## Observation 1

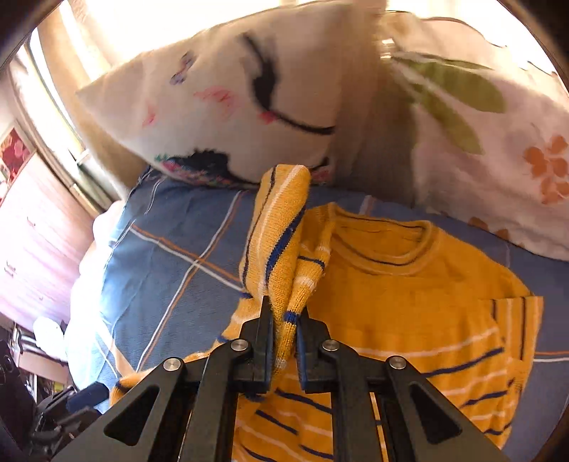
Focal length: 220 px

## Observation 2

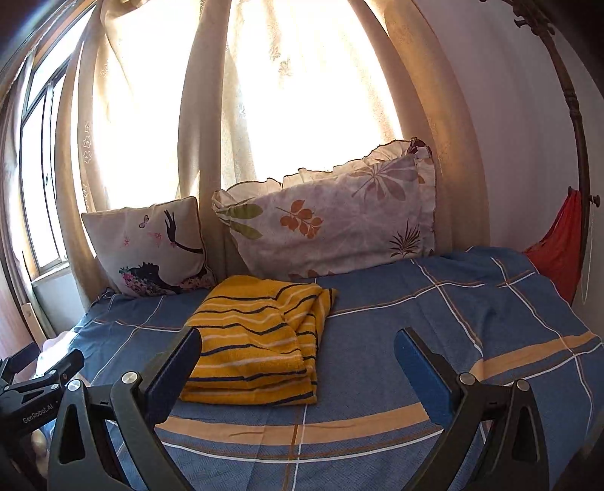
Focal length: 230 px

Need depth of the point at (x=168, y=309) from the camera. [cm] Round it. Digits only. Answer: 48
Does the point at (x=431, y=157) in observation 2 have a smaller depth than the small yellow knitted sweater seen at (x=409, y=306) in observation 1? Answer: no
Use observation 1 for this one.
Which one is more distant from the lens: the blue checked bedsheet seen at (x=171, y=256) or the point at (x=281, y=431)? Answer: blue checked bedsheet seen at (x=171, y=256)
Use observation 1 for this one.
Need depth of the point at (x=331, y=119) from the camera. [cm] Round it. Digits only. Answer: 18
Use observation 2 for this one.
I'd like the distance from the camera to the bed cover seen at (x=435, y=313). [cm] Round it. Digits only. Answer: 30
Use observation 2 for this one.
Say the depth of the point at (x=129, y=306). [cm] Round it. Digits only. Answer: 50
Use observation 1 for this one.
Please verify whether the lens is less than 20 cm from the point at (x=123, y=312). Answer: no
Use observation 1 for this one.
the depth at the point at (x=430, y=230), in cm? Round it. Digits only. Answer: 19
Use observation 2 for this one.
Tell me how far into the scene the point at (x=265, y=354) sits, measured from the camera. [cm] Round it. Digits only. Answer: 24
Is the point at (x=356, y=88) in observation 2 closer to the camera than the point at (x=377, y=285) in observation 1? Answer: no
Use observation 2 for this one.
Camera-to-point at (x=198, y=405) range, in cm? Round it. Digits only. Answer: 23
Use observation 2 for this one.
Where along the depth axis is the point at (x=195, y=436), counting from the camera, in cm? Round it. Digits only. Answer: 19
